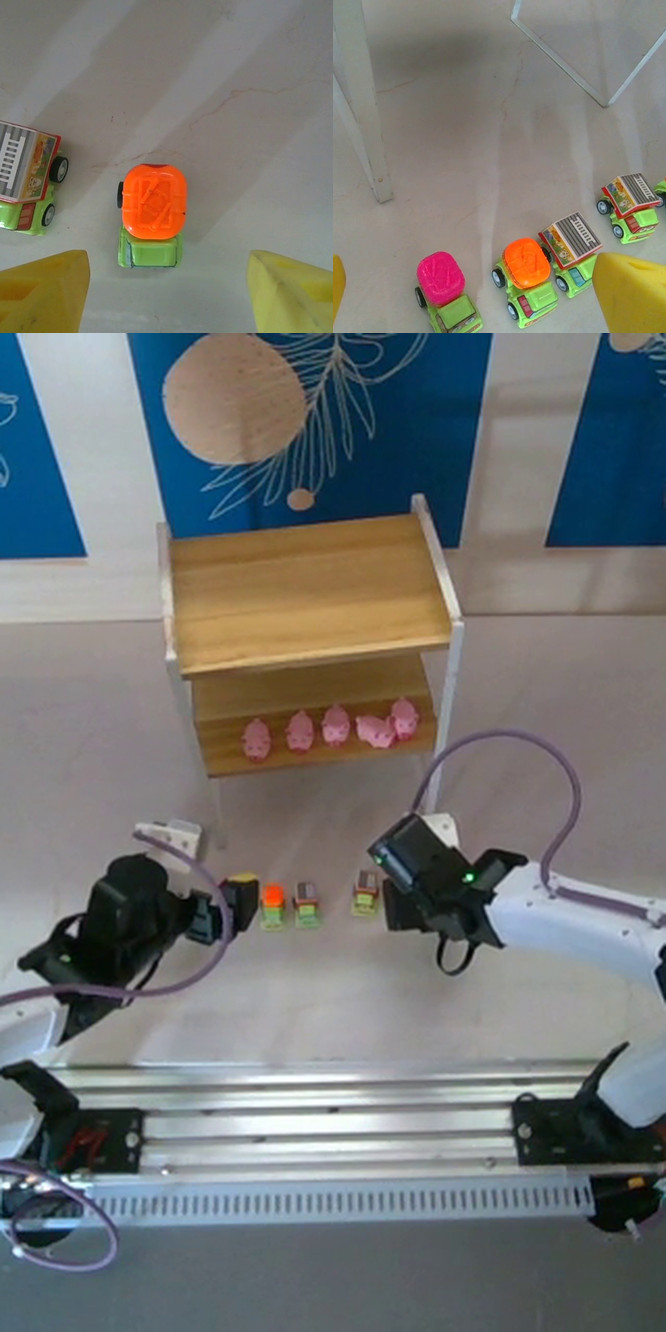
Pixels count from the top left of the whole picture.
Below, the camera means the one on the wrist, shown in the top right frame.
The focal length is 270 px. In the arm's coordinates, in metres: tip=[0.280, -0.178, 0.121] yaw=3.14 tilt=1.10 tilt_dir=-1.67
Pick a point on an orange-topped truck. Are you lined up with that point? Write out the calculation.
Orange-topped truck: pixel (525, 267)
Going straight down, the gripper lands at: (443, 307)
Error right in the picture ≈ 0.050 m
Error up in the picture ≈ 0.023 m
Picture right, in the arm's axes = (cos(yaw), sin(yaw)) = (cos(3.14), sin(3.14)) = (-1.000, 0.002)
Picture up, in the arm's axes = (-sin(yaw), cos(yaw)) = (-0.002, -1.000)
Move = error right × picture right + error up × picture up = 0.050 × (-1.000, 0.002) + 0.023 × (-0.002, -1.000) = (-0.050, -0.023) m
New position = tip + move = (0.280, -0.178) + (-0.050, -0.023) = (0.230, -0.201) m
Distance to move = √((-0.050)² + (-0.023)²) = 0.055 m
Lined up (within 0.02 m)? 0.055 ≥ 0.02, so no
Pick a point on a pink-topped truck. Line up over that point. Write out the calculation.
Pink-topped truck: pixel (443, 284)
Going straight down, the gripper lands at: (443, 307)
Error right in the picture ≈ -0.001 m
Error up in the picture ≈ 0.011 m
Picture right, in the arm's axes = (cos(yaw), sin(yaw)) = (cos(3.14), sin(3.14)) = (-1.000, 0.002)
Picture up, in the arm's axes = (-sin(yaw), cos(yaw)) = (-0.002, -1.000)
Move = error right × picture right + error up × picture up = -0.001 × (-1.000, 0.002) + 0.011 × (-0.002, -1.000) = (0.001, -0.011) m
New position = tip + move = (0.280, -0.178) + (0.001, -0.011) = (0.281, -0.189) m
Distance to move = √(0.001² + (-0.011)²) = 0.011 m
Already lined up (within 0.02 m)? 0.011 < 0.02, so yes
